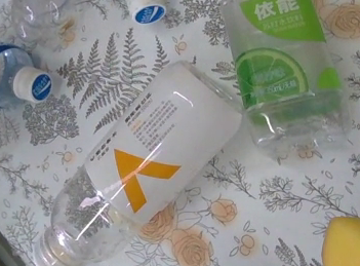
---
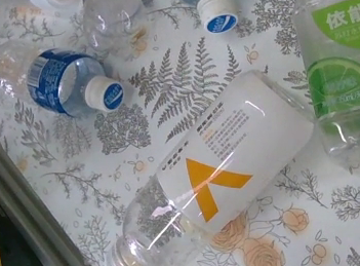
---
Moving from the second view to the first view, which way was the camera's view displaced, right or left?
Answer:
right
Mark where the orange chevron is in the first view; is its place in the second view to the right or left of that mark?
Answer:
right
